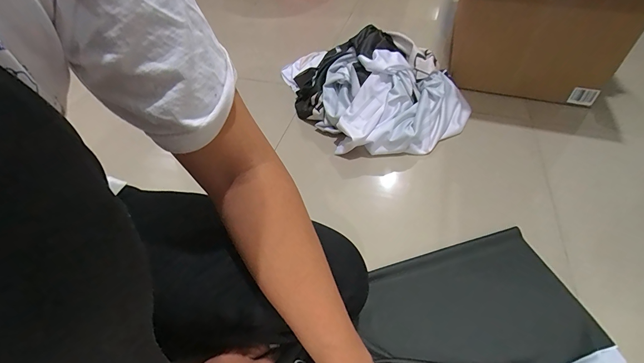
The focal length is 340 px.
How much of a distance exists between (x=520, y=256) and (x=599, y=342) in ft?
0.51

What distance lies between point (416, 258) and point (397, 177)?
0.22 meters

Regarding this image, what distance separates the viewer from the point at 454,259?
0.59m

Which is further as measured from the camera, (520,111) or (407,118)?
(520,111)

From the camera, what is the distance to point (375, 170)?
30.18 inches

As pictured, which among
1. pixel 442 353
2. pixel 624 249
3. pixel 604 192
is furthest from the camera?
pixel 624 249

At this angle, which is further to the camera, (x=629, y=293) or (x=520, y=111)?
(x=629, y=293)

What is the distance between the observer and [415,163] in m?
0.79

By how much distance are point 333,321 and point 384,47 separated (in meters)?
0.65

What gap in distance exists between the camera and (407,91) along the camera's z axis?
770 millimetres

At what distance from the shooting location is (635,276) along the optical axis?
47.95 inches

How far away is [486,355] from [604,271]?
1.14 metres

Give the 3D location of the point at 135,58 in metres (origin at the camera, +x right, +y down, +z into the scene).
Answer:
(-0.130, -0.086, 0.239)

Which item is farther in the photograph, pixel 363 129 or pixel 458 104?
pixel 458 104

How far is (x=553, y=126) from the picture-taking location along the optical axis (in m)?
1.03

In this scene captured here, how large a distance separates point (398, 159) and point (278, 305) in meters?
0.52

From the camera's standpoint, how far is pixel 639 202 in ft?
3.55

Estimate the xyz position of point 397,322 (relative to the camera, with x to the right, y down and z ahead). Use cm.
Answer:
(11.4, 21.2, 51.6)

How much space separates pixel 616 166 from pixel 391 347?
2.795 feet

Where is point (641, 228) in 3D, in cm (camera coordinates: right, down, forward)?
(104.4, 15.4, 111.5)

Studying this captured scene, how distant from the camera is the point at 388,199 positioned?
0.71 metres

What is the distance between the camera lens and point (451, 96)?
855 mm

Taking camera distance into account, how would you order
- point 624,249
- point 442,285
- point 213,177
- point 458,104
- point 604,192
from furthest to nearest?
point 624,249
point 604,192
point 458,104
point 442,285
point 213,177
